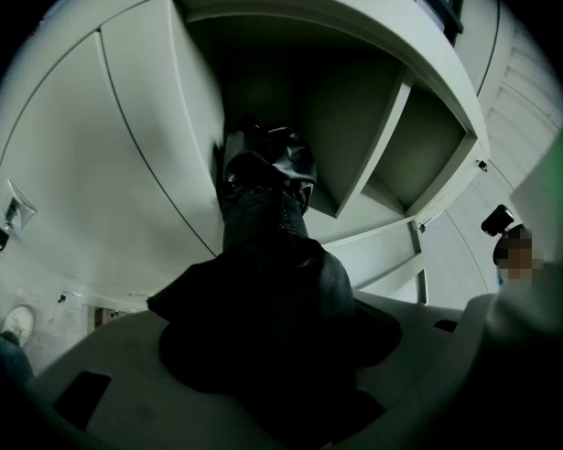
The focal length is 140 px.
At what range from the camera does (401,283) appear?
0.241 metres

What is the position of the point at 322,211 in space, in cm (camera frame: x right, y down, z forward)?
(8.6, -2.7, 28.0)

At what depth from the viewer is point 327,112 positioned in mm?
241

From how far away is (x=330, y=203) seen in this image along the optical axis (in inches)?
11.47

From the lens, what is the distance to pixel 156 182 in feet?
0.222

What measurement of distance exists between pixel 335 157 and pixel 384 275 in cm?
26.3

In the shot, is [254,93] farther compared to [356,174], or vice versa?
[254,93]

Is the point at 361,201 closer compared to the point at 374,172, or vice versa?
the point at 361,201

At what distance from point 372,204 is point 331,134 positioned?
0.195m

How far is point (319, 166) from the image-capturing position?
1.063ft

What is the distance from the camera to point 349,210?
25.7cm

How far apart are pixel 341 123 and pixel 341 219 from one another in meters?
0.189

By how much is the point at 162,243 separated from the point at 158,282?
17.2 cm

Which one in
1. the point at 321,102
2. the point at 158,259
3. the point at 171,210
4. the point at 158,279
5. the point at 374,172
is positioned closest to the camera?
the point at 171,210

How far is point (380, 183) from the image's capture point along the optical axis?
14.40 inches

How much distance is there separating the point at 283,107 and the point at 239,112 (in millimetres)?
134

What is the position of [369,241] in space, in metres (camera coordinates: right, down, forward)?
(0.181, 0.036, 0.258)

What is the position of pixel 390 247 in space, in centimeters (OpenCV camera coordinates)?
(24.4, 5.1, 26.3)

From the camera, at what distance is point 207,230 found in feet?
0.409

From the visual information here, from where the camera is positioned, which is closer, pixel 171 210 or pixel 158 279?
pixel 171 210

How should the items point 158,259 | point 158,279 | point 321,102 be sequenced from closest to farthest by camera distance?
point 158,259 → point 158,279 → point 321,102

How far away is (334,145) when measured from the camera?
0.804ft

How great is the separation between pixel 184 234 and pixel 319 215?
0.773ft
